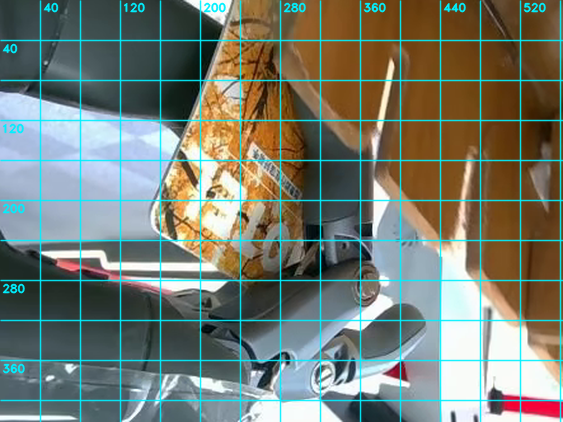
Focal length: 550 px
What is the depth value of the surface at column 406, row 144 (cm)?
9.7cm

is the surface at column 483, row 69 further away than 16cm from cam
no

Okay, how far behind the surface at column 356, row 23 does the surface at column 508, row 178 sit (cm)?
2.0cm

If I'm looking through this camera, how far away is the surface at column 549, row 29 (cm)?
11.0cm

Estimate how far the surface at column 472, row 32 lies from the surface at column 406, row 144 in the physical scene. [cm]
3.4cm

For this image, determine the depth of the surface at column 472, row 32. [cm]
11.2cm

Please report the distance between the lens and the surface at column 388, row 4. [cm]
9.8cm

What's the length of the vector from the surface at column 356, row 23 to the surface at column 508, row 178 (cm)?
4.8cm

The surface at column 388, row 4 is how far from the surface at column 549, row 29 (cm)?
3.9cm

